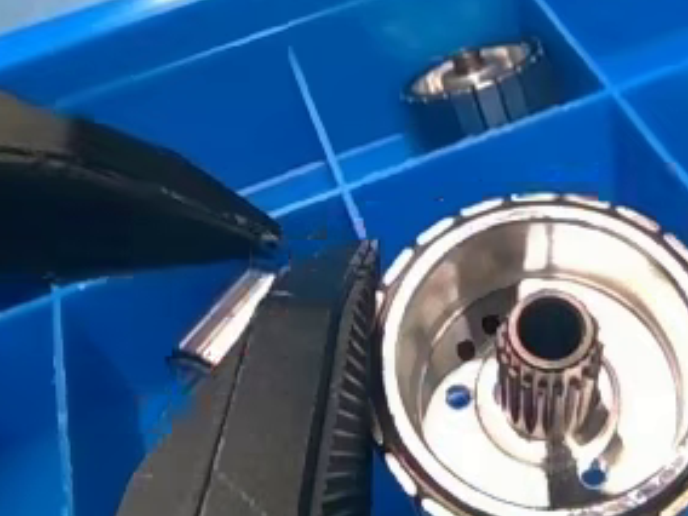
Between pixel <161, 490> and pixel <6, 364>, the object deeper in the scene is pixel <6, 364>.
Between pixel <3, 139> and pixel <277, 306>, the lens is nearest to pixel <277, 306>.
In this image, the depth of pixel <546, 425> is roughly 0.092 metres.
